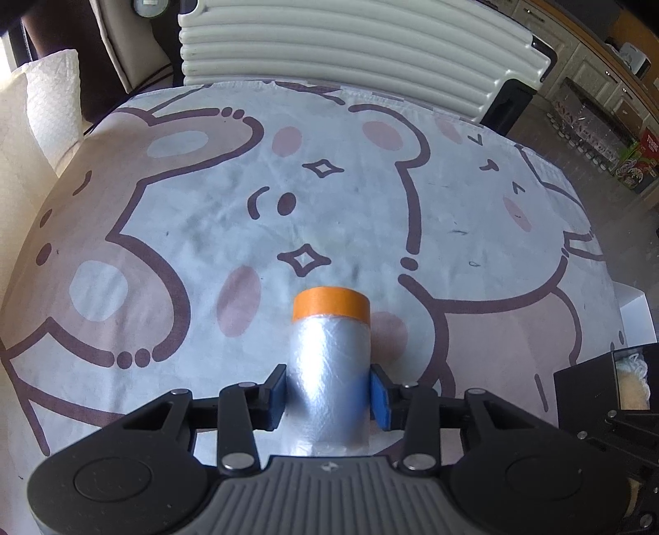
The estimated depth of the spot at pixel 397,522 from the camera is 0.044 metres.
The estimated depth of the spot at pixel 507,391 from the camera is 0.206 metres.
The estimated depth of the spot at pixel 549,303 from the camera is 0.251 metres.
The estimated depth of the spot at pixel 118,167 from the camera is 0.236 metres.
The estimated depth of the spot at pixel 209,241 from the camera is 0.216 metres.
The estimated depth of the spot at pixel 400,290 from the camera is 0.225 metres.
